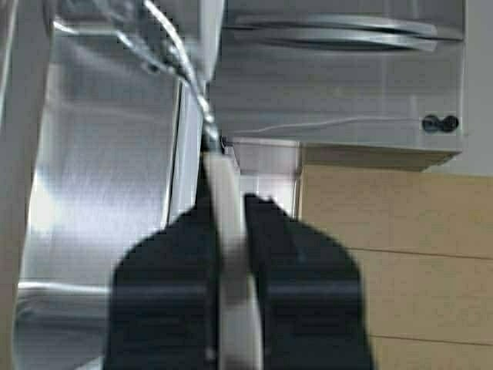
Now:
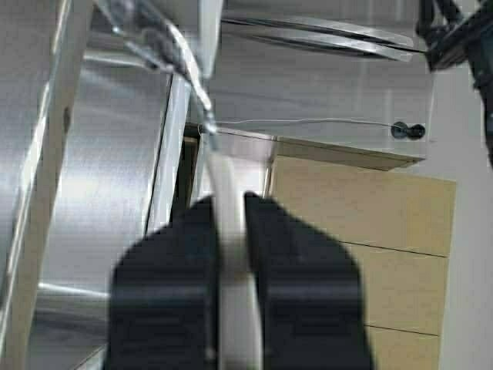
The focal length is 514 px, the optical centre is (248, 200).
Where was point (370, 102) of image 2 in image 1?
[397, 98]
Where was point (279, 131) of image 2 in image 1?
[304, 136]
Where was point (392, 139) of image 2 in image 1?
[423, 133]
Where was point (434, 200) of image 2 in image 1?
[474, 199]
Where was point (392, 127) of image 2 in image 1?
[423, 121]
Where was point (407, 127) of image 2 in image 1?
[438, 120]
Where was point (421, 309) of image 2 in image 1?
[472, 317]
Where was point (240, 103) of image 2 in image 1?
[261, 110]
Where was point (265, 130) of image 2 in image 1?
[289, 136]
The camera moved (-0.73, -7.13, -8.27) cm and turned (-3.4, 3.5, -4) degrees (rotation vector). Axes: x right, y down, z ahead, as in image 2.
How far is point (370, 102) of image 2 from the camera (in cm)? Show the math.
Match in image 1: (397, 98)
Lens distortion: small
Without the rotation = (397, 98) rotated by (3.4, -3.5, 4) degrees = (373, 77)
Shift in y = 77 - 102 = -25 px
Pixels from centre = 77 - 200 = -123 px
Depth = (focal length * move down - pixels from centre * move ahead) / shift = (514 * (-7.13) - (-123) * (-8.27)) / (-25) = (-3664.82 - 1017.21) / (-25) = -4682.03 / (-25) = 187.3 cm
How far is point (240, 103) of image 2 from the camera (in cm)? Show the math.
Match in image 1: (261, 110)
Lens distortion: small
Without the rotation = (261, 110) rotated by (3.4, -3.5, 4) degrees = (237, 78)
Shift in y = 78 - 103 = -25 px
Pixels from centre = 78 - 200 = -122 px
Depth = (focal length * move down - pixels from centre * move ahead) / shift = (514 * (-7.13) - (-122) * (-8.27)) / (-25) = (-3664.82 - 1008.94) / (-25) = -4673.76 / (-25) = 187.0 cm
